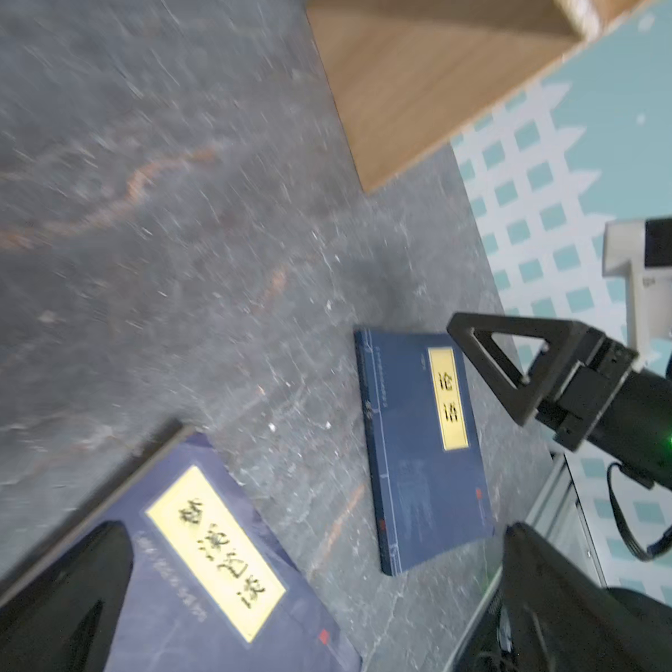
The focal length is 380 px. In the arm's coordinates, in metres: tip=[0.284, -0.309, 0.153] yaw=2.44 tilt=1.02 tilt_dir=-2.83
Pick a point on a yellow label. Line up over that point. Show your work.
Yellow label: at (190, 515)
Where the gripper would land: (135, 514)
Error right in the picture ≈ 0.028 m
Error up in the picture ≈ -0.002 m
Picture right, in the arm's axes = (cos(yaw), sin(yaw)) = (cos(2.44), sin(2.44)) = (-0.764, 0.645)
Picture up, in the arm's axes = (-sin(yaw), cos(yaw)) = (-0.645, -0.764)
Move = error right × picture right + error up × picture up = 0.028 × (-0.764, 0.645) + (-0.002) × (-0.645, -0.764) = (-0.020, 0.020) m
New position = tip + move = (0.284, -0.309) + (-0.020, 0.020) = (0.264, -0.289) m
Length of the move = √((-0.020)² + 0.020²) = 0.028 m
Lined up to begin with (within 0.02 m)? 0.028 ≥ 0.02, so no
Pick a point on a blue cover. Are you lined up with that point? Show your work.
Blue cover: at (432, 504)
Where the gripper would land: (135, 514)
Error right in the picture ≈ 0.253 m
Error up in the picture ≈ -0.007 m, ignoring height (the point only appears above the landing spot because of the viewpoint)
Picture right, in the arm's axes = (cos(yaw), sin(yaw)) = (cos(2.44), sin(2.44)) = (-0.764, 0.645)
Picture up, in the arm's axes = (-sin(yaw), cos(yaw)) = (-0.645, -0.764)
Move = error right × picture right + error up × picture up = 0.253 × (-0.764, 0.645) + (-0.007) × (-0.645, -0.764) = (-0.189, 0.169) m
New position = tip + move = (0.284, -0.309) + (-0.189, 0.169) = (0.095, -0.140) m
Length of the move = √((-0.189)² + 0.169²) = 0.254 m
Lined up (within 0.02 m)? 0.254 ≥ 0.02, so no
